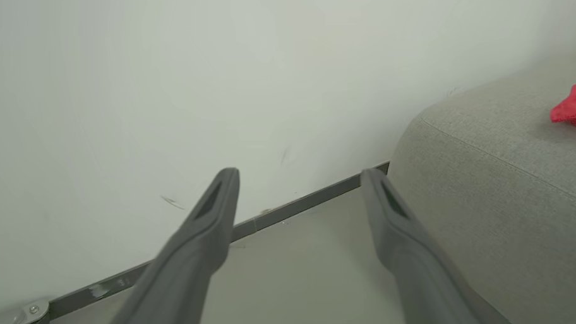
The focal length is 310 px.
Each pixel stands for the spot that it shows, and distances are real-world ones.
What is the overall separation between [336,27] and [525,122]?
398 mm

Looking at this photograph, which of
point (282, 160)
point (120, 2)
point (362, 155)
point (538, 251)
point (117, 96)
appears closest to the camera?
point (538, 251)

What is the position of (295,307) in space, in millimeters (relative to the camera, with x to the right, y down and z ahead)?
(17, 295, 656)

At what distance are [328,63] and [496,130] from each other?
1.206 feet

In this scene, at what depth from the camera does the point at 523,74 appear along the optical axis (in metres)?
0.596

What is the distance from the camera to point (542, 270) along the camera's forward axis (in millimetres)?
382

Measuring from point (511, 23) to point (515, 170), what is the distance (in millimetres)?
748

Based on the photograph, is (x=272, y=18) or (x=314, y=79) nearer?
(x=272, y=18)

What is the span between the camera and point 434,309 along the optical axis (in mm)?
61

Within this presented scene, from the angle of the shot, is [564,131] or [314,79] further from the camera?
[314,79]

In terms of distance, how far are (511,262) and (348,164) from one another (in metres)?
0.494

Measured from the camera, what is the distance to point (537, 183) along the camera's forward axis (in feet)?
1.245

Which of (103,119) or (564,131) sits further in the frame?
(103,119)

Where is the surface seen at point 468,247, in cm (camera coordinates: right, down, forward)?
(28.6, 13.7, 48.7)

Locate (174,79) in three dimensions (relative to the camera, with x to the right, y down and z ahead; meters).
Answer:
(-0.206, -0.150, 0.564)

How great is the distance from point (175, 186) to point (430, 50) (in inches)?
28.31

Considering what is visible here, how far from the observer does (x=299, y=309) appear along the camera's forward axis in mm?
652

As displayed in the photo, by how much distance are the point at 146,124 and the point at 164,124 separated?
3.2 centimetres

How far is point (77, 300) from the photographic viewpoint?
0.703 m

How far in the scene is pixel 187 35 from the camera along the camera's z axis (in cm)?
53.5

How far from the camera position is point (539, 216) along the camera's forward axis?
1.231 feet

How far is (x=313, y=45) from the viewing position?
2.109ft

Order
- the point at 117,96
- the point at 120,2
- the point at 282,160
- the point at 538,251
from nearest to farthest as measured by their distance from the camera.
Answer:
1. the point at 538,251
2. the point at 120,2
3. the point at 117,96
4. the point at 282,160
